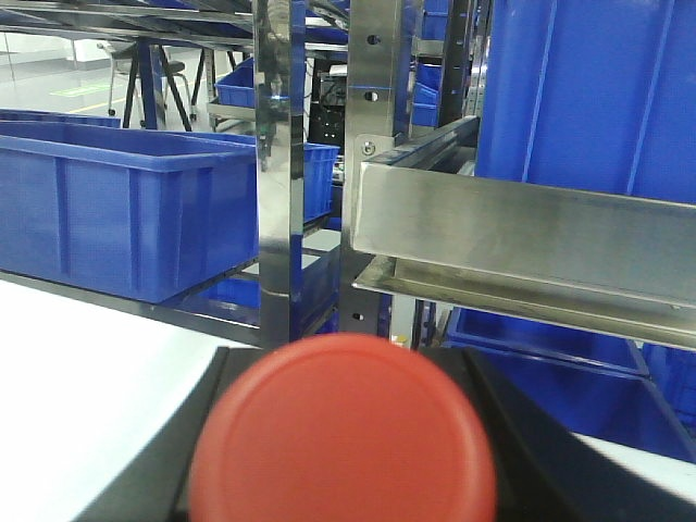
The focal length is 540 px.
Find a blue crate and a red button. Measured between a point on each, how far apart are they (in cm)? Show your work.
Blue crate: pixel (138, 214), depth ≈ 60.0 cm
Red button: pixel (344, 426), depth ≈ 7.6 cm
Difference across the image ≈ 23.6 cm
Depth difference = 60.0 - 7.6 = 52.4 cm
Straight-line distance = √(difference across the image² + depth difference²) = √(23.6² + 52.4²) = 57.5 cm
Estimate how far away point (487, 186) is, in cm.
37.5
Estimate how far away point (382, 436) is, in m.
0.076
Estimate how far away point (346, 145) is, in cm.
52.9
